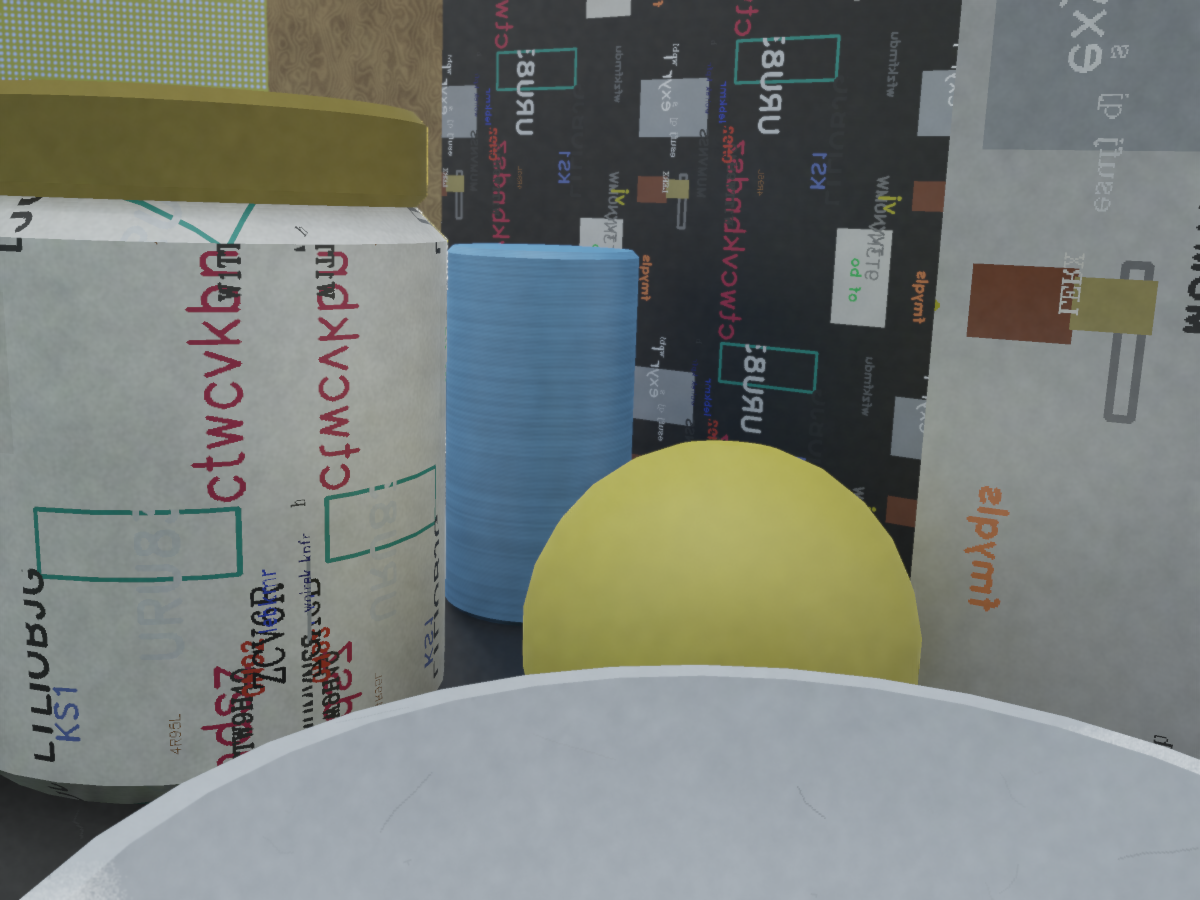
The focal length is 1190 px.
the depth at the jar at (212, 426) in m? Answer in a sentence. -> The z-distance from the camera to the jar at (212, 426) is 0.160 metres.
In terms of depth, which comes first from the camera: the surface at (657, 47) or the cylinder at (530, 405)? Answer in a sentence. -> Between the surface at (657, 47) and the cylinder at (530, 405), the one that comes first in depth is the cylinder at (530, 405).
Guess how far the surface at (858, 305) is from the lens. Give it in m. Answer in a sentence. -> The estimated depth of the surface at (858, 305) from the camera is 0.268 metres.
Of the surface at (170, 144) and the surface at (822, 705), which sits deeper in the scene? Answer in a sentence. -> Comparing the surface at (822, 705) and the surface at (170, 144), the more distant object is the surface at (170, 144).
